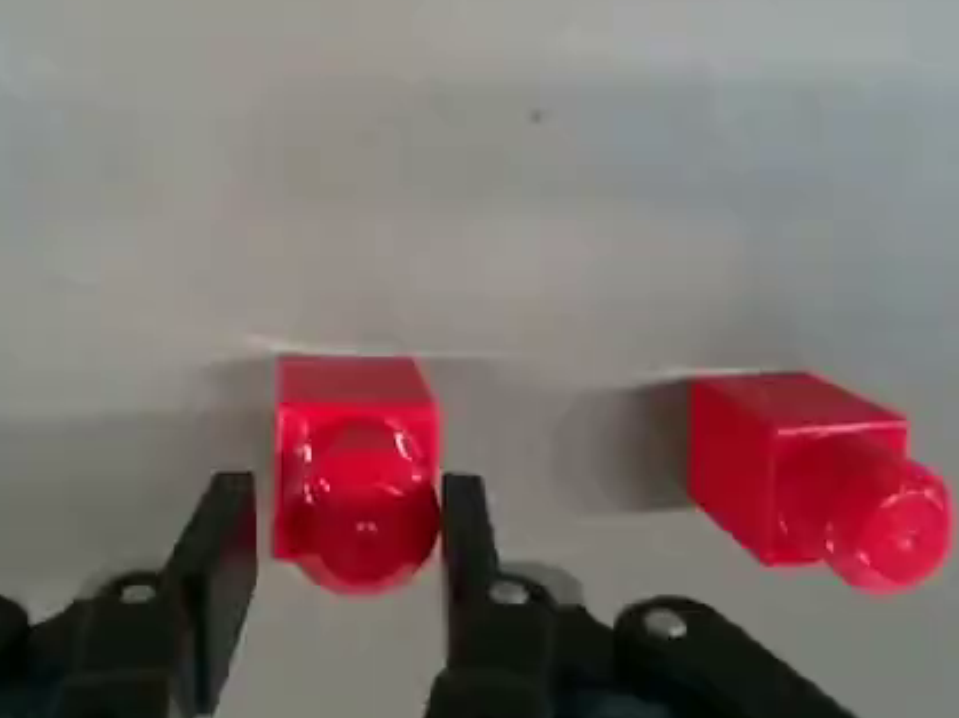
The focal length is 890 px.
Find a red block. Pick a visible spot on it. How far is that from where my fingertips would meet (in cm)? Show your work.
Where the fingertips would meet: pixel (350, 520), depth ≈ 15.6 cm
Red block: pixel (802, 472), depth ≈ 17.9 cm
Forward = object depth - fingertip depth = 17.9 - 15.6 = 2.3 cm
Right of the fingertips ≈ 9.0 cm
Down from the fingertips ≈ -0.2 cm
Total distance = sqrt(forward^2 + right^2 + down^2) = sqrt(2.3^2 + 9.0^2 + (-0.2)^2) = 9.3 cm
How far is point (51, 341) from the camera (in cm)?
19.8
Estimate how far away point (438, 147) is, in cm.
20.5
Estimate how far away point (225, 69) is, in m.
0.198
